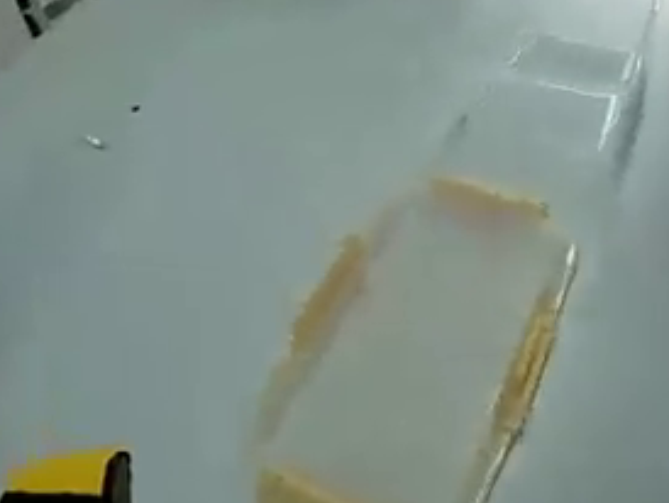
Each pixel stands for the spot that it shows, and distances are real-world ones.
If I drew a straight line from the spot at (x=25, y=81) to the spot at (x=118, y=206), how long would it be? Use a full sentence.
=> The direct distance between the spot at (x=25, y=81) and the spot at (x=118, y=206) works out to 50.8 centimeters.
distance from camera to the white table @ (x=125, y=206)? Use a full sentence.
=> In this image, the depth of the white table @ (x=125, y=206) is roughly 38.4 centimeters.
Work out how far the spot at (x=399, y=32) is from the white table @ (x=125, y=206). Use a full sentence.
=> The distance of the spot at (x=399, y=32) from the white table @ (x=125, y=206) is about 29.2 centimeters.
